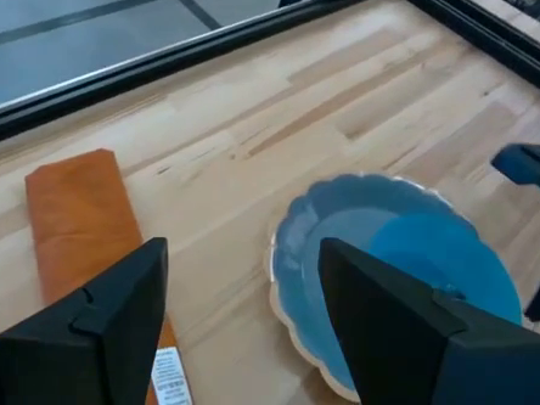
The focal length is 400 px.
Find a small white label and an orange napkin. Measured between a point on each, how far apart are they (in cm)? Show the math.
Small white label: pixel (168, 376), depth: about 25.4 cm
Orange napkin: pixel (84, 223), depth: about 30.7 cm
Offset across the image: about 11.9 cm
Depth offset = 30.7 - 25.4 = 5.3 cm
Total distance = sqrt(offset across the image^2 + depth offset^2) = sqrt(11.9^2 + 5.3^2) = 13.0 cm
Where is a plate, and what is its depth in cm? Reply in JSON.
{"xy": [352, 206], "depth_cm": 37.8}
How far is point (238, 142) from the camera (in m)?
0.41
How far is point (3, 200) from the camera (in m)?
0.33
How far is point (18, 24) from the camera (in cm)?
194.4
